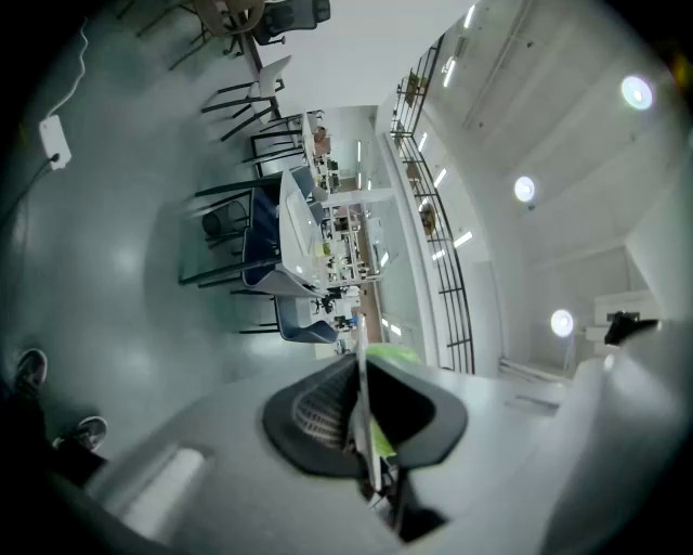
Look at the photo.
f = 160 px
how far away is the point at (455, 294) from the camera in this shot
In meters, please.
3.63 m.

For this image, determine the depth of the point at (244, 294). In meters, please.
1.36 m.

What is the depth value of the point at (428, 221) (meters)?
4.09 m.

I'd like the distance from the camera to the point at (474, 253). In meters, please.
4.18 m.

